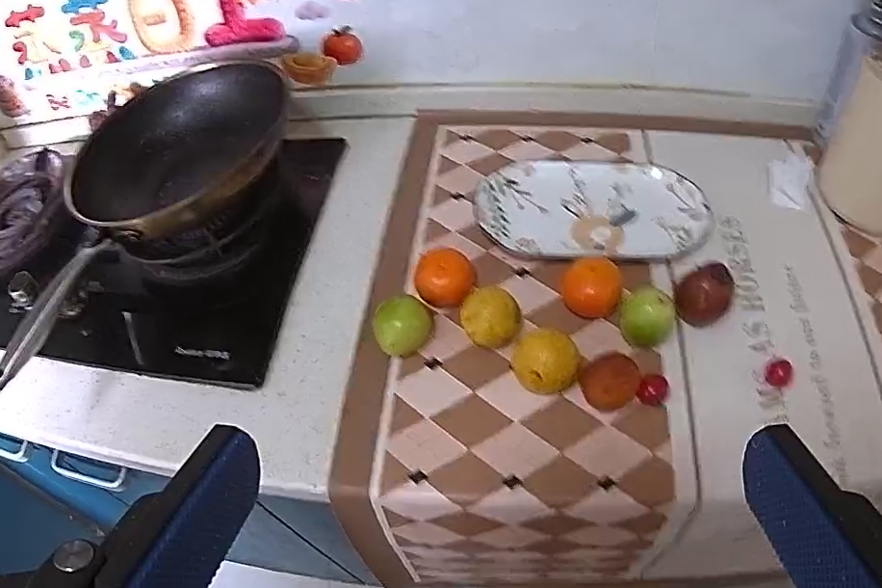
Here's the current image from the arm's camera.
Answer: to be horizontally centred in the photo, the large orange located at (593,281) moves left.
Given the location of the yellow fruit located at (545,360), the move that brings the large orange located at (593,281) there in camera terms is 53 millimetres to the left, 67 millimetres down and 65 millimetres back.
